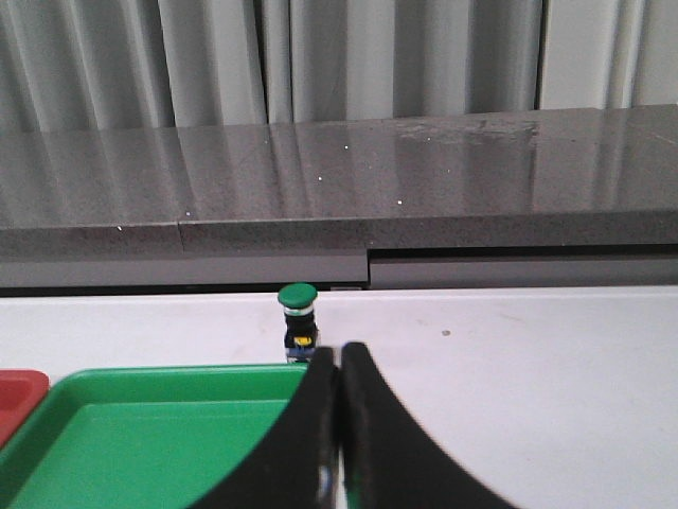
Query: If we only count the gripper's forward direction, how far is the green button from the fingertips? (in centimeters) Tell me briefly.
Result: 33.8 cm more.
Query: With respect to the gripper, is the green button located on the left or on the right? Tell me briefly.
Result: Left.
